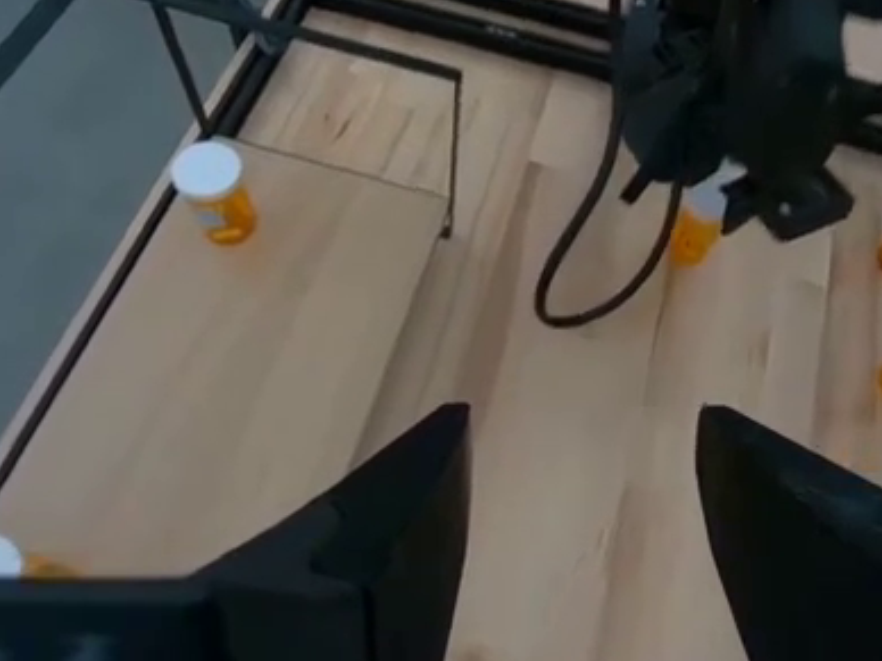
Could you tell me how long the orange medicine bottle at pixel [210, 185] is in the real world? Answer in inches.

Approximately 3 inches.

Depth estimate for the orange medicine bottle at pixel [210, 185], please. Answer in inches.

Approximately 19 inches.

